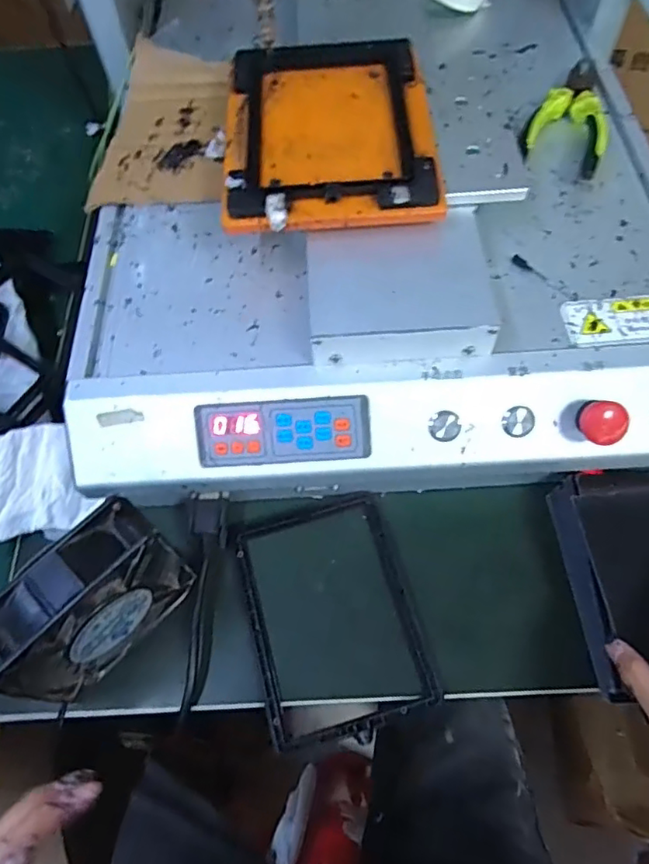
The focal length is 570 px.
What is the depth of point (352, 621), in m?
0.415
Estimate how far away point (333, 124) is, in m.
0.421
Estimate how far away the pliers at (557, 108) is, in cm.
48.1
